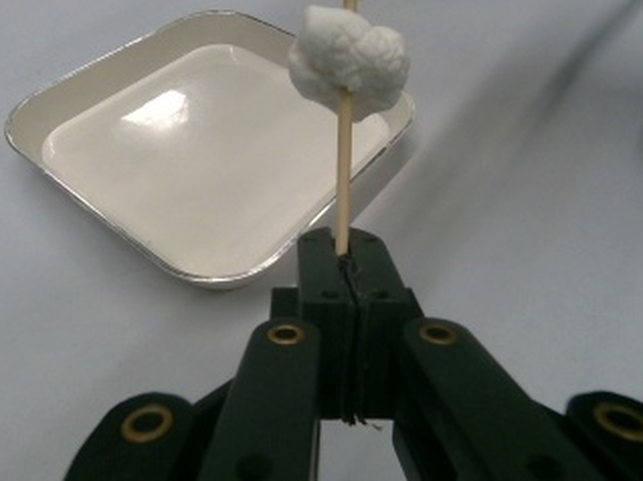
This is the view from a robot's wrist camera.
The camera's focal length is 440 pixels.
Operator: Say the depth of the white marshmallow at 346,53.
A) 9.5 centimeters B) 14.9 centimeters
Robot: A
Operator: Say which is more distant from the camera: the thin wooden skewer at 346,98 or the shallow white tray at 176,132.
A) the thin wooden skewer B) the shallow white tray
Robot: B
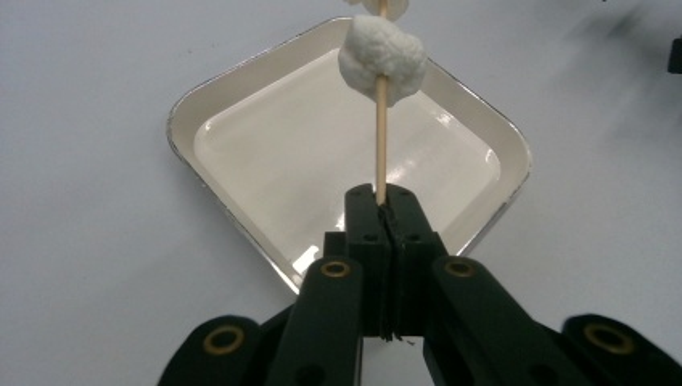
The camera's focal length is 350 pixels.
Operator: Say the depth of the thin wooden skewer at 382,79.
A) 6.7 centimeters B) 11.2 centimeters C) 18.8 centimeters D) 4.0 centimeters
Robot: B
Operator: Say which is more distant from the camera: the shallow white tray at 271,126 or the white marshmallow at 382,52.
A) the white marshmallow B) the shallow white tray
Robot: B
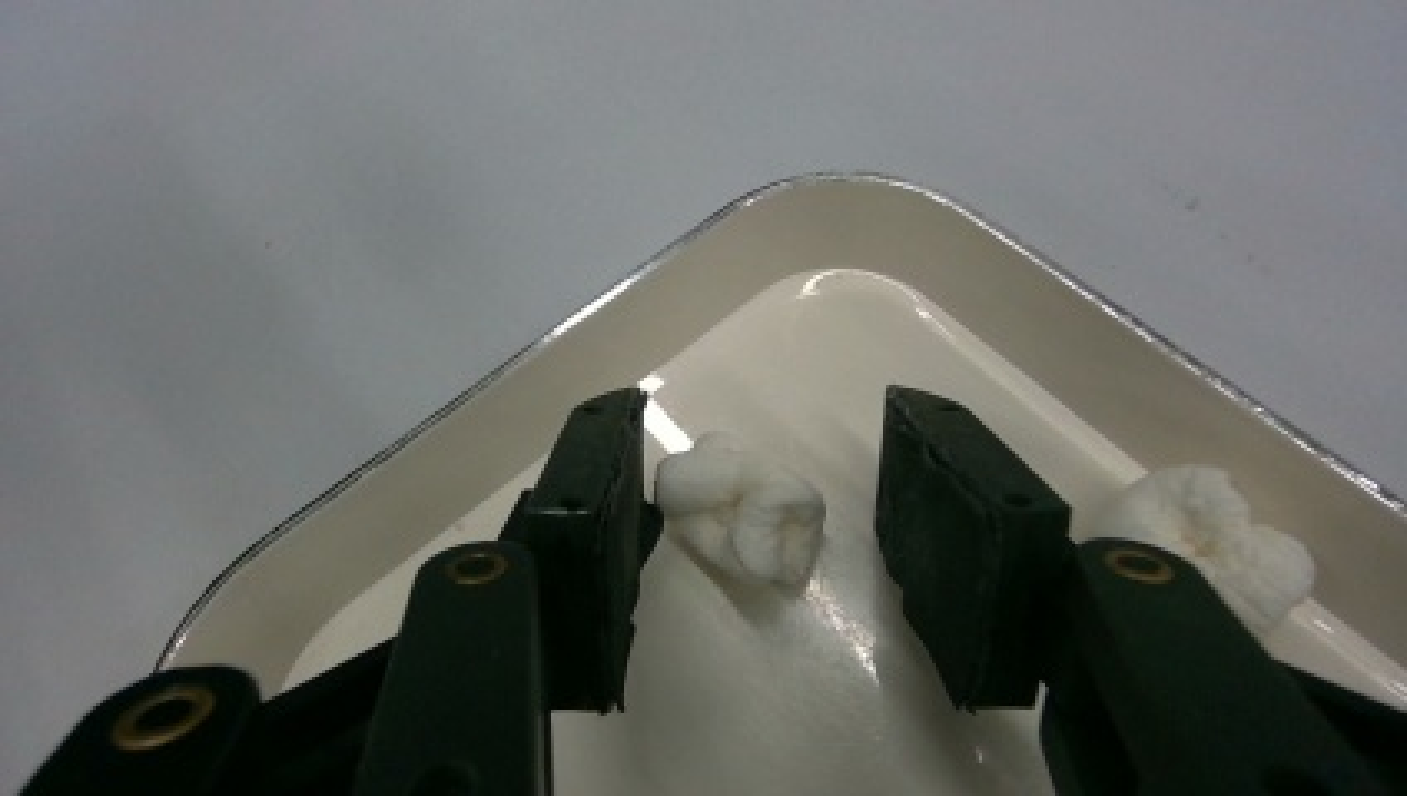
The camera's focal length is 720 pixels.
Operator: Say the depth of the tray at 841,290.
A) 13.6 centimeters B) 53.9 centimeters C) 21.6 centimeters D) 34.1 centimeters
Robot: A
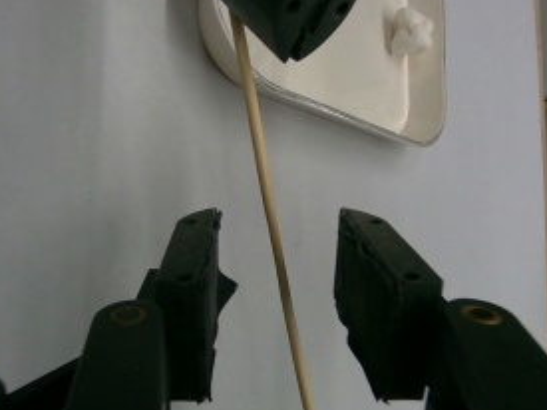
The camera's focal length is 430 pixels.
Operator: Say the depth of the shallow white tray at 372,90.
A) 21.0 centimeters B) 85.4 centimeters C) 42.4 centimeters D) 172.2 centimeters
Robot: A
